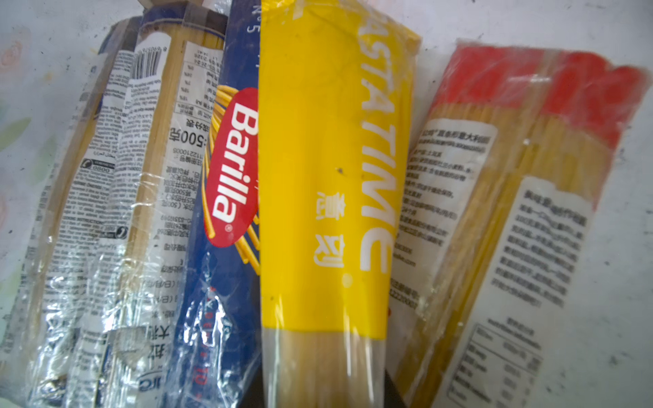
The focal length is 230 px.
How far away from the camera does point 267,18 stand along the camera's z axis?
0.299ft

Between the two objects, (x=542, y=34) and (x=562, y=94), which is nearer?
(x=562, y=94)

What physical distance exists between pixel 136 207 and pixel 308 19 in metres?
0.127

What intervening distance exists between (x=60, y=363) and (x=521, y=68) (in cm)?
29.4

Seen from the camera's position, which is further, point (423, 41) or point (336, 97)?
point (423, 41)

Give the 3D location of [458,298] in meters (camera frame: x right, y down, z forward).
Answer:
(0.059, 0.033, 0.097)

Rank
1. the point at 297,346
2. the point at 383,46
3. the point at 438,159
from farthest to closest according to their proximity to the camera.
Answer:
the point at 438,159 → the point at 383,46 → the point at 297,346

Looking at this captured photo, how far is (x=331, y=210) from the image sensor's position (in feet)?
0.236

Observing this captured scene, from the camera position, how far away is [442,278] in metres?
0.100

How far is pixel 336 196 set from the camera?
0.073 meters

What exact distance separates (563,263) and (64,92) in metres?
0.397

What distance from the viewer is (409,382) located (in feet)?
0.317

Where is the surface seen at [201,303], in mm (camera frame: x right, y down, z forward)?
(-56, 39, 108)

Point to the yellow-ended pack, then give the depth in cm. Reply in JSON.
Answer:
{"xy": [329, 176], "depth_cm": 7.5}

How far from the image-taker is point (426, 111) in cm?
14.7

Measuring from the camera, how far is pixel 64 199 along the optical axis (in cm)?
14.8

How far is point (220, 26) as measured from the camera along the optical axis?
0.160m

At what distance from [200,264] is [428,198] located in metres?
0.115
